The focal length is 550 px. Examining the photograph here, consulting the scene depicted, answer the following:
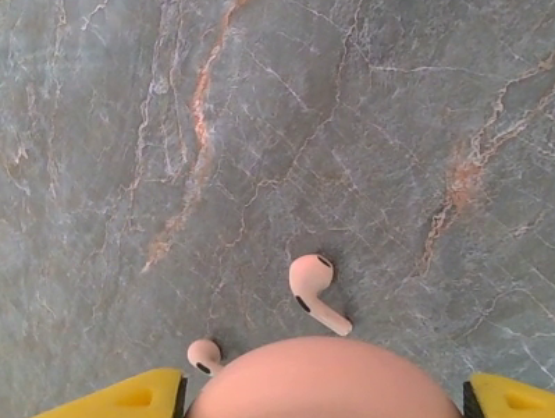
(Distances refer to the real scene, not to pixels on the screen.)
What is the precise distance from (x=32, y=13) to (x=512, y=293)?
0.26 metres

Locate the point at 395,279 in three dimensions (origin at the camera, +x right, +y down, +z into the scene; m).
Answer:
(0.040, 0.024, 0.182)

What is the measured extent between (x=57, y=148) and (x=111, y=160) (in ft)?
0.17

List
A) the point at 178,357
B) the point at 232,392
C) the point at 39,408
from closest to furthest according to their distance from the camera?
the point at 232,392, the point at 178,357, the point at 39,408

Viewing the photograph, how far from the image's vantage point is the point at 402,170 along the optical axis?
0.17 m

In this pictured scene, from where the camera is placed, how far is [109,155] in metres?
0.28

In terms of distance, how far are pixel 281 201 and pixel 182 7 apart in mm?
83

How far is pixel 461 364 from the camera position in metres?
0.17

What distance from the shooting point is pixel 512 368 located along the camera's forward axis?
0.16 metres

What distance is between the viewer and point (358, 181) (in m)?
0.18

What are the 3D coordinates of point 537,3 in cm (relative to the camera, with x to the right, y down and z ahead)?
(6.4, -5.1, 12.7)

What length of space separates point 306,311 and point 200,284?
76 mm

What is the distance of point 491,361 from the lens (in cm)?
16.7

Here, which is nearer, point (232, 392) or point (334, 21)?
point (232, 392)

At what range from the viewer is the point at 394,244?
0.585 feet

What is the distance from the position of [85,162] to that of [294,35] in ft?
0.52

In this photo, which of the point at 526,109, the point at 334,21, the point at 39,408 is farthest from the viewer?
the point at 39,408

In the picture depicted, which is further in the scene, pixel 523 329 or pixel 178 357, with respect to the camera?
pixel 178 357

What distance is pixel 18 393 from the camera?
0.48 meters

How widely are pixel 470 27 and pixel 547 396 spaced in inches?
3.93

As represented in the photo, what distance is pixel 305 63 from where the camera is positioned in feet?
0.59

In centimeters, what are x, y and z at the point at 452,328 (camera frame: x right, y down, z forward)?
(5.7, 3.9, 17.3)

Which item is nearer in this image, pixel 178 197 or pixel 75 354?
pixel 178 197
